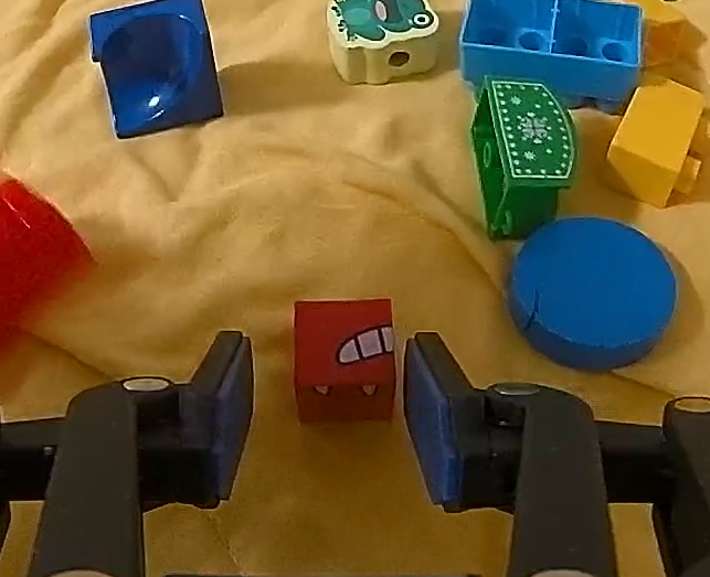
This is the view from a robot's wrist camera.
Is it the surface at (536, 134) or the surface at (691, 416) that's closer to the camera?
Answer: The surface at (691, 416)
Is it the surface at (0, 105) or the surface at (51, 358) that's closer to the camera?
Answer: The surface at (51, 358)
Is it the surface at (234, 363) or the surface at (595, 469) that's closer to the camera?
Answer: The surface at (595, 469)
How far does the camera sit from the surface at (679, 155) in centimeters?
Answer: 18.5 centimetres
